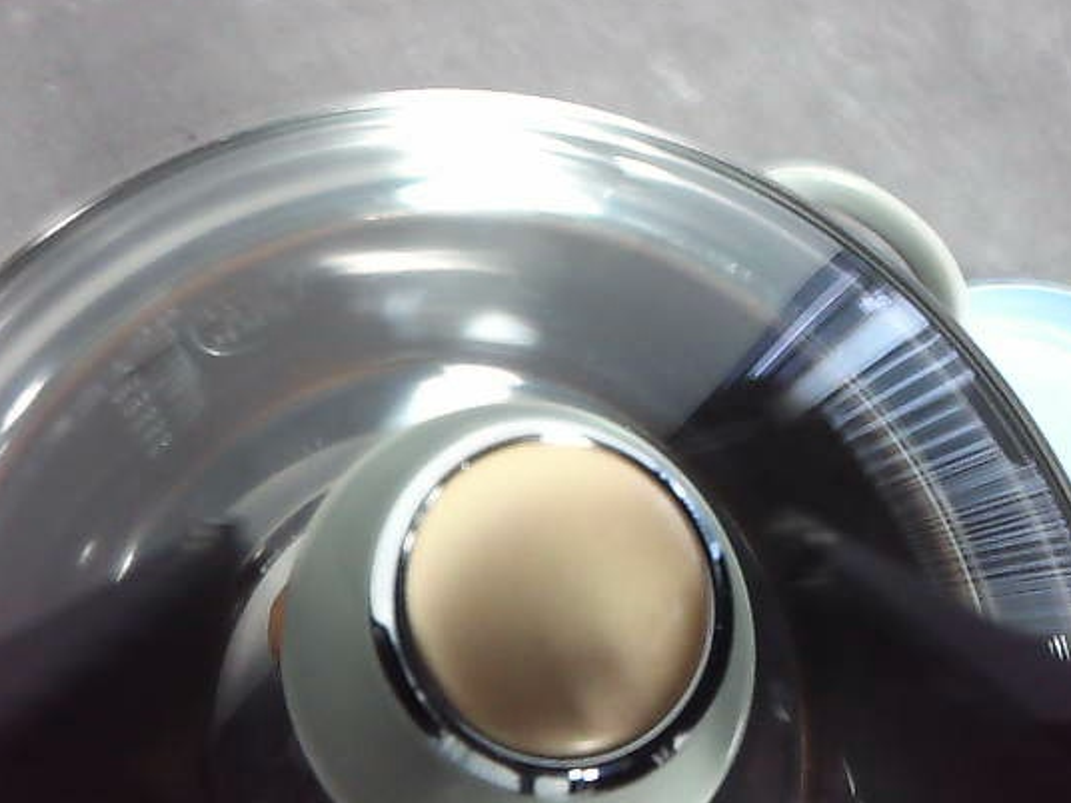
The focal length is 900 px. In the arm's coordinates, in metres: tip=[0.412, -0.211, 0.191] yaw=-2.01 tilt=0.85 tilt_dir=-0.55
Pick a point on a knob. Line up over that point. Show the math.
Knob: pixel (552, 622)
Spot straight below the gripper: (505, 541)
Error right in the picture ≈ 0.004 m
Error up in the picture ≈ -0.016 m
Picture right, in the arm's axes = (cos(yaw), sin(yaw)) = (cos(-2.01), sin(-2.01)) = (-0.425, -0.905)
Picture up, in the arm's axes = (-sin(yaw), cos(yaw)) = (0.905, -0.425)
Move = error right * picture right + error up * picture up = 0.004 * (-0.425, -0.905) + (-0.016) * (0.905, -0.425) = (-0.016, 0.003) m
Goal = tip + move = (0.412, -0.211) + (-0.016, 0.003) = (0.396, -0.208) m
Distance to move = sqrt((-0.016)^2 + 0.003^2) = 0.016 m
Lined up to begin with (within 0.02 m)? 0.016 < 0.02, so yes
